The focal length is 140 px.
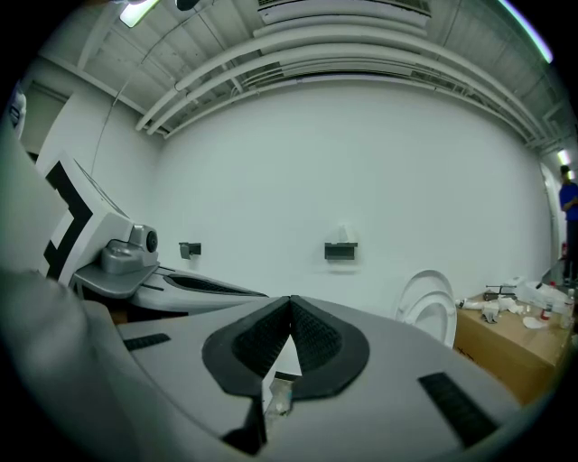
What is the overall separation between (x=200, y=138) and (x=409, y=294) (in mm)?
2161

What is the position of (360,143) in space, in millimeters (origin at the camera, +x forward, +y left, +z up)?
(785, -490, 599)

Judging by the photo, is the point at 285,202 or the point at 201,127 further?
the point at 201,127

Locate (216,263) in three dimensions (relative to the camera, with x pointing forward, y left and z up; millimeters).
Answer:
(990, 584, -273)

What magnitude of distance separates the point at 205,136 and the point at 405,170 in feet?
6.098

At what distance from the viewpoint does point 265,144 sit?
95.7 cm

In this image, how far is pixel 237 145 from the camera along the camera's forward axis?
3.384 ft

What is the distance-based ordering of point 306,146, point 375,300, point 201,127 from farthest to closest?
point 201,127, point 306,146, point 375,300

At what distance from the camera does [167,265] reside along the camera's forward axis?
1.170 metres

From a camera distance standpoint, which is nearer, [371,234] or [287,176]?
[371,234]

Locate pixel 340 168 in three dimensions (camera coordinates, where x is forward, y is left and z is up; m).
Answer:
(0.809, -0.325, 0.398)

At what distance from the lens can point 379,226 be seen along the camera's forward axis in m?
0.727

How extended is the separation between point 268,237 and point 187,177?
114.5 cm

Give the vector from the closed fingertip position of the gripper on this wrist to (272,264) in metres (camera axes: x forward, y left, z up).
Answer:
(0.765, 0.108, -0.178)

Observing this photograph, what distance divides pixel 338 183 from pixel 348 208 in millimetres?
173

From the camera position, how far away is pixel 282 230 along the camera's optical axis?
871 mm

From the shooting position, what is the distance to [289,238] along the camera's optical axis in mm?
855

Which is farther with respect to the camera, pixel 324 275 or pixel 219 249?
pixel 219 249

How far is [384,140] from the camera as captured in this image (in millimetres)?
745

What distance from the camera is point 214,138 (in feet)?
3.702

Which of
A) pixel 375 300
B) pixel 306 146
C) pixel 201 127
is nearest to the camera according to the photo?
pixel 375 300

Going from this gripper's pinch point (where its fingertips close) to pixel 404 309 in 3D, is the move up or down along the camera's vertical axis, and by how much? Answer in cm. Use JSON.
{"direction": "down", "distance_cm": 30.2}

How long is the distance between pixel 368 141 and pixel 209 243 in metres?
1.421

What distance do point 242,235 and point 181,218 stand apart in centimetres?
76.9

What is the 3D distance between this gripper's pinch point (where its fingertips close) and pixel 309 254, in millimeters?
729

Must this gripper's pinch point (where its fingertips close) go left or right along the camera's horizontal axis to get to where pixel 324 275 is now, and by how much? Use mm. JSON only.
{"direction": "right", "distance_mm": 218}

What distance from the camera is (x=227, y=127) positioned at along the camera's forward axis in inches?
43.27
